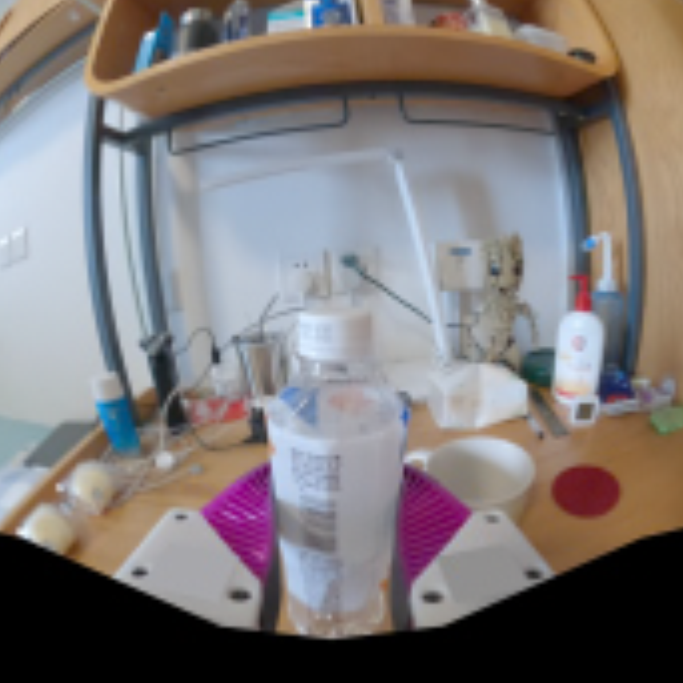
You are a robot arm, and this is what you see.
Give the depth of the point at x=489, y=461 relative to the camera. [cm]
27.4 cm

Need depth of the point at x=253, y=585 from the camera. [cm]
6.5 cm

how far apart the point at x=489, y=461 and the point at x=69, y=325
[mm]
873 mm

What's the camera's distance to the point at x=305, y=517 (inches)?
4.2 in

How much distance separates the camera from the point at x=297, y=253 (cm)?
59.4 cm

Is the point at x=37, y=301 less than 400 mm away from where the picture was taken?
no

